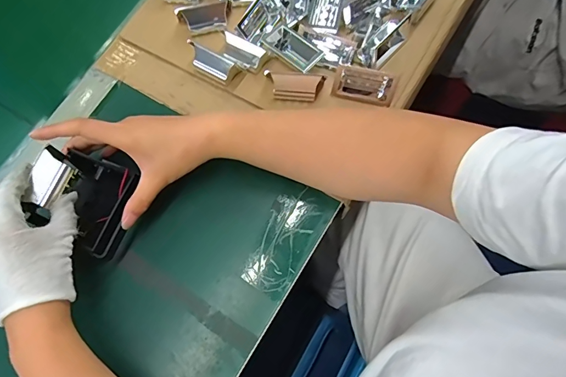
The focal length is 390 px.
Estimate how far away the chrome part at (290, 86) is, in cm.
42.1
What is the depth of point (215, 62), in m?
0.423
